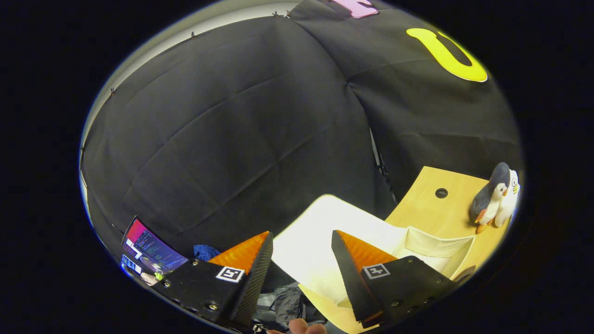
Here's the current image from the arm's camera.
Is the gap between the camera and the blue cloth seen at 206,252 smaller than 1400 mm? Yes
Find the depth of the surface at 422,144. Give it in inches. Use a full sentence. In this image, the depth of the surface at 422,144 is roughly 22.1 in.
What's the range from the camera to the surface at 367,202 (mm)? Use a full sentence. In this image, the depth of the surface at 367,202 is roughly 908 mm.
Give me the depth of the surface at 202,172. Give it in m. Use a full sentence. Looking through the camera, the surface at 202,172 is about 0.514 m away.
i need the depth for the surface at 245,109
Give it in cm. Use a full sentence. Measured from the camera, the surface at 245,109 is 53.1 cm away.
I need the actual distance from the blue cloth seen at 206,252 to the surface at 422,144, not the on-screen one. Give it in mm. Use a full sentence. Going straight from the blue cloth seen at 206,252 to the surface at 422,144 covers 1252 mm.
